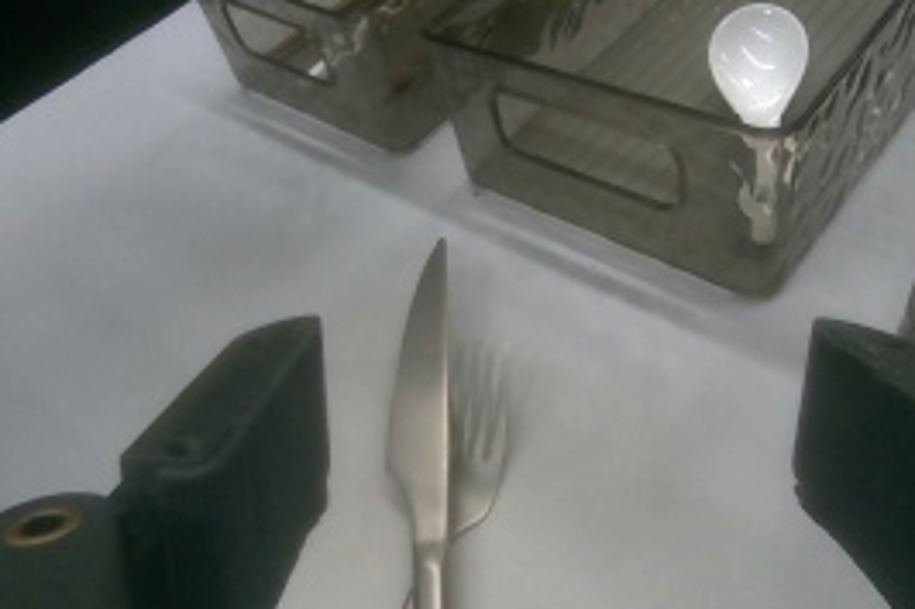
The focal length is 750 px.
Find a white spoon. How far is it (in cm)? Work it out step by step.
Position in the image: (761, 39)
Edges: (714, 39), (797, 81)
Size in the image = sqrt((797 - 714)^2 + (81 - 39)^2) = 93 px
Physical size: about 4.4 cm
Distance = focal length * physical size / size in the image = 750 * 4.4 / 93 = 35.5 cm
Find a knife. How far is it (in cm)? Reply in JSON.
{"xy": [421, 383], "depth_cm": 25.9}
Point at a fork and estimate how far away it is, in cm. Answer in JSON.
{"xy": [483, 373], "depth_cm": 27.7}
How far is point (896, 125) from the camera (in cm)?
30.4
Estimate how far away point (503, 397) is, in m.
0.268
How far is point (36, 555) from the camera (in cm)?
6.1
